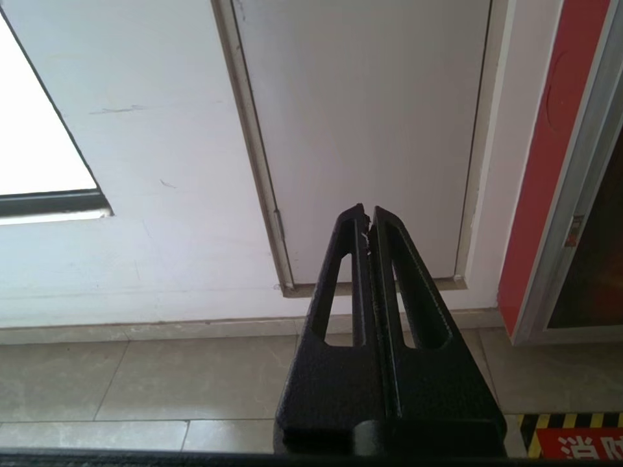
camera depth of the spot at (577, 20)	27.4 in.
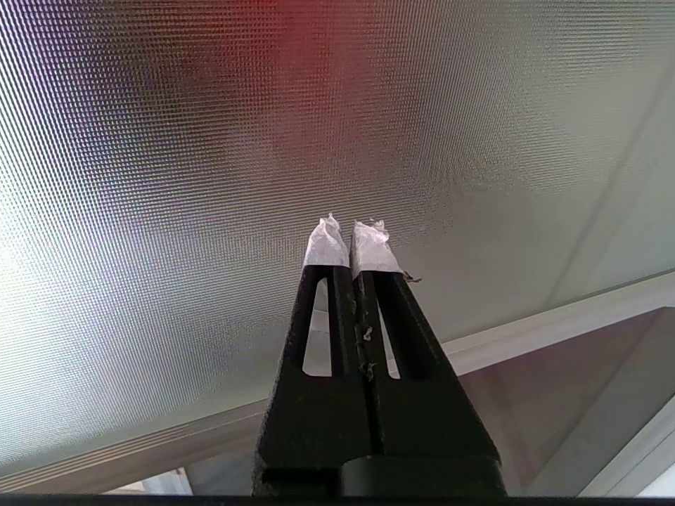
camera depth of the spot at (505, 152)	11.2 in.
